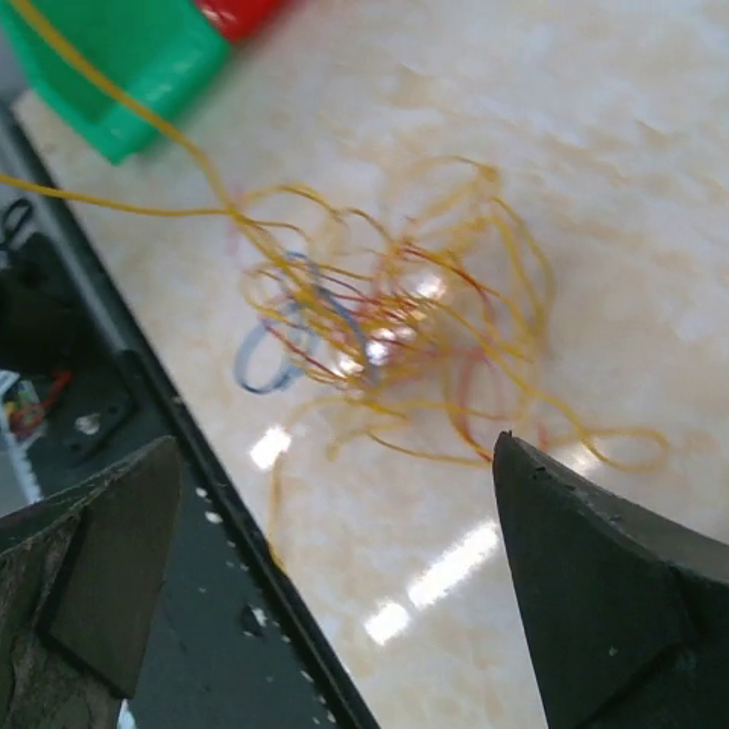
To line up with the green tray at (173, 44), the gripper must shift left.
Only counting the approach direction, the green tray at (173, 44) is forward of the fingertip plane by 13.8 in.
